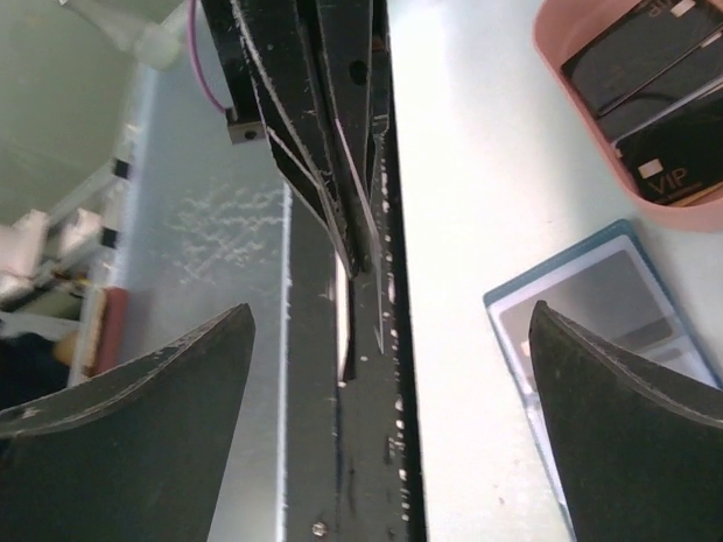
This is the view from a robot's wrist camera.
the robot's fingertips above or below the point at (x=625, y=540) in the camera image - above
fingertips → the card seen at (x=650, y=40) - 11.1 in
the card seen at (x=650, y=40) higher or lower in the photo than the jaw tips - higher
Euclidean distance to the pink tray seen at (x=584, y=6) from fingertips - 11.8 in
